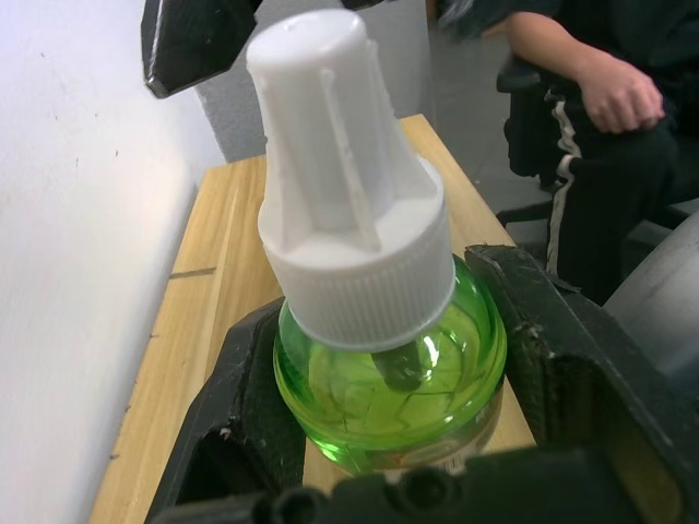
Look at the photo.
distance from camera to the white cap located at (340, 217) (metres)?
The white cap located at (340, 217) sits about 0.060 metres away.

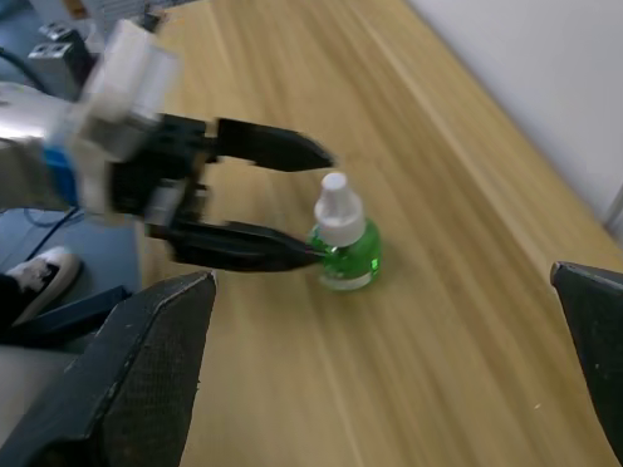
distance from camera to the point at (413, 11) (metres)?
The point at (413, 11) sits about 0.456 metres away.

